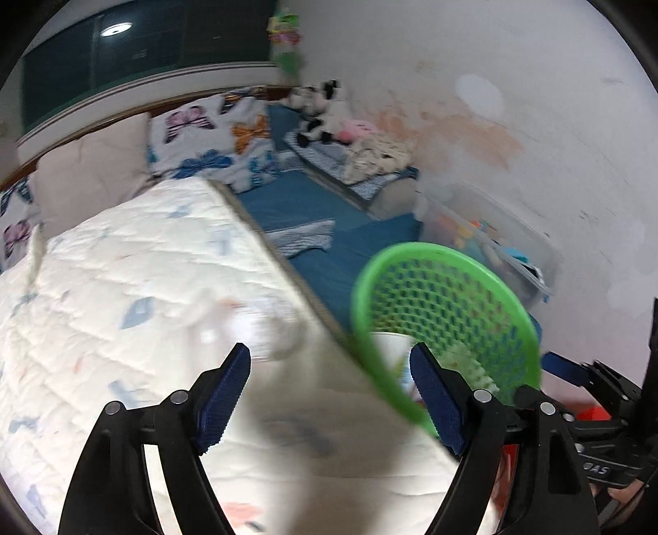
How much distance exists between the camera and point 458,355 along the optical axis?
389 mm

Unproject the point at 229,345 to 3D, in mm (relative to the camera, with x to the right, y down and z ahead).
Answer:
(-87, 57, 206)

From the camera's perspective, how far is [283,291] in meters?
0.258

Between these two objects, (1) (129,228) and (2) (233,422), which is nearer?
(2) (233,422)

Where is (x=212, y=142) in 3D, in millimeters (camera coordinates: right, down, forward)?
(-466, -556, 841)

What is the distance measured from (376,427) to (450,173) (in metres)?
0.929

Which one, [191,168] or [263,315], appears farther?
[191,168]

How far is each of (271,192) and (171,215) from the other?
0.749 metres

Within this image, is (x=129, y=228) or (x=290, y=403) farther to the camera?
(x=129, y=228)

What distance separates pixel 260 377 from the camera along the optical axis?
0.189m

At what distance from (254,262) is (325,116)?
3.400 ft

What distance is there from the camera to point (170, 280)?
0.247 m

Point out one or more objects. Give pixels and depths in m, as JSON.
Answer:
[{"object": "quilt", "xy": [123, 296], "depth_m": 0.219}, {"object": "basket", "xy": [448, 312], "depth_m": 0.389}]

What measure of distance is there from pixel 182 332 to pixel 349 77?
132.1 cm

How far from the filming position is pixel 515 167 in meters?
0.595

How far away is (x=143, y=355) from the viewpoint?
0.181 metres

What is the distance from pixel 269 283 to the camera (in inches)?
10.38

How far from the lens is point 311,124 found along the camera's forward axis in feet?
3.497
